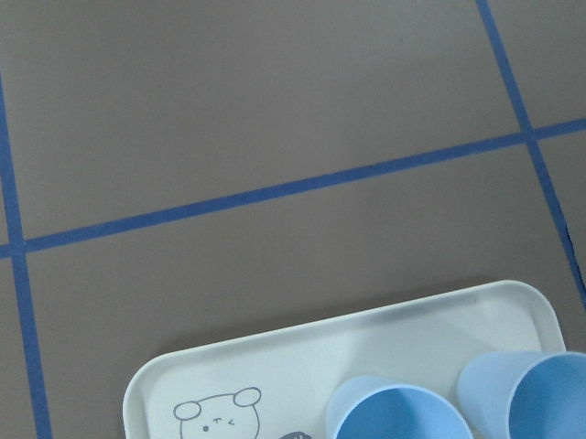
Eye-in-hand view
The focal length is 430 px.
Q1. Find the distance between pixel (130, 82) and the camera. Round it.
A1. Roughly 33 centimeters

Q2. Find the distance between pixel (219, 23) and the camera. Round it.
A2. Roughly 34 centimeters

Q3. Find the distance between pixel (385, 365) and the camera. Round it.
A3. Roughly 31 centimeters

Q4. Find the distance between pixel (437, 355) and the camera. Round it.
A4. Roughly 31 centimeters

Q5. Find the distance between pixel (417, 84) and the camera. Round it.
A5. Roughly 35 centimeters

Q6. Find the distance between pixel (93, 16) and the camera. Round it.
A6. Roughly 34 centimeters

